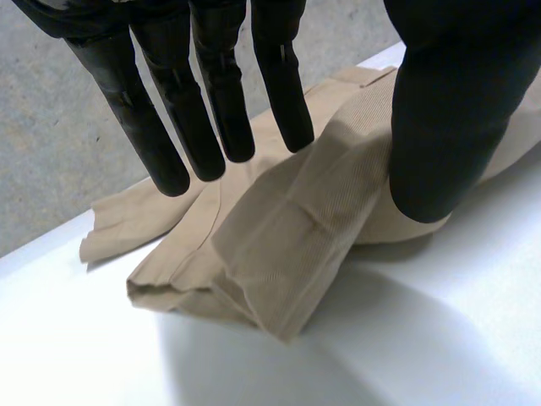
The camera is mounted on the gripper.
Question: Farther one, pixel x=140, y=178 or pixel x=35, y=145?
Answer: Pixel x=140, y=178.

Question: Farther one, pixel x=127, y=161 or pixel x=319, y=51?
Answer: Pixel x=319, y=51.

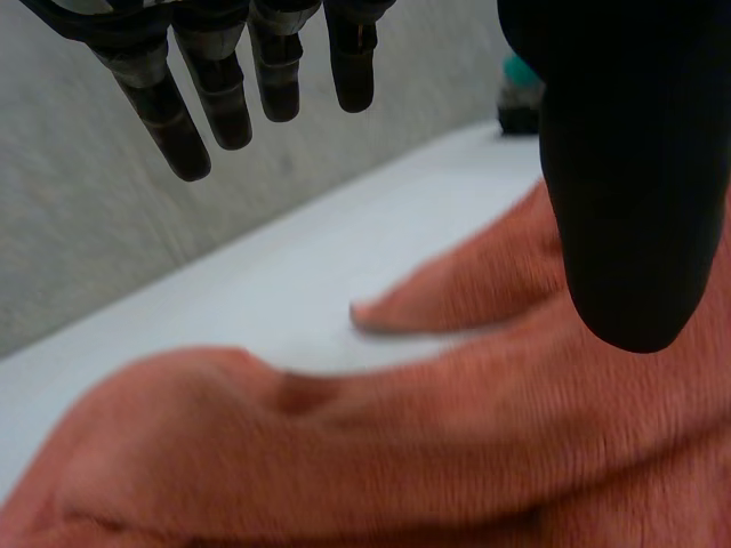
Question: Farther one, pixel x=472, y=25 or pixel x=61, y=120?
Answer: Pixel x=472, y=25.

